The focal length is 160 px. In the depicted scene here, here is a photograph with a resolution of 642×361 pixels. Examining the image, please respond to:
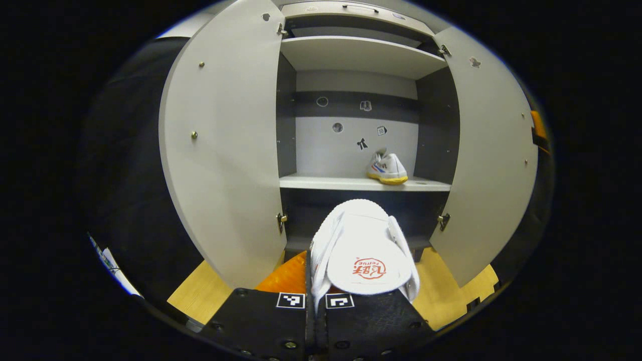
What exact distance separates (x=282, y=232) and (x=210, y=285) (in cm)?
33.3

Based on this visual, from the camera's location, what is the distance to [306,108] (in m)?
0.52

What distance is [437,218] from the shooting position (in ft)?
1.20

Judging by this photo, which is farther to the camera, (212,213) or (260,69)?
(260,69)

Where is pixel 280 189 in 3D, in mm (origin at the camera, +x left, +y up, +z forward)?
(97, -20, 387)

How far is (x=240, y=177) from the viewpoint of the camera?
0.22 m

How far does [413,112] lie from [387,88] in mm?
148

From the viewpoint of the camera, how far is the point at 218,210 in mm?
171

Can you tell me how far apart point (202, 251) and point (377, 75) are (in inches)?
29.31

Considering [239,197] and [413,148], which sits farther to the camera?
[413,148]

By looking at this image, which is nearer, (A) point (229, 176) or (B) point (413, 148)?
(A) point (229, 176)

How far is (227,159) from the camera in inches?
7.35

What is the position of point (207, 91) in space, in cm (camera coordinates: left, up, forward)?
(12.6, 11.5, 11.7)

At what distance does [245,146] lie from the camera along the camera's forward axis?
8.88 inches

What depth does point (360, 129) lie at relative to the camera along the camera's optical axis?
54.4 cm

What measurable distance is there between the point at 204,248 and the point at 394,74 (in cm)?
77.4

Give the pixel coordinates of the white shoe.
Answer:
(362,251)

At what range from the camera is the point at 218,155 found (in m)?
0.17
